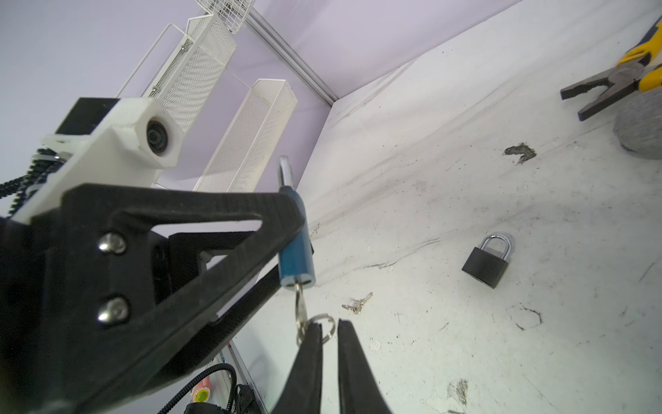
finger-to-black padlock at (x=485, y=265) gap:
8.5 inches
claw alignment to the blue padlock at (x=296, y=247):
0.4 inches left / 1.2 inches up
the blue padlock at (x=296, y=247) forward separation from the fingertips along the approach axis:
0.5 inches
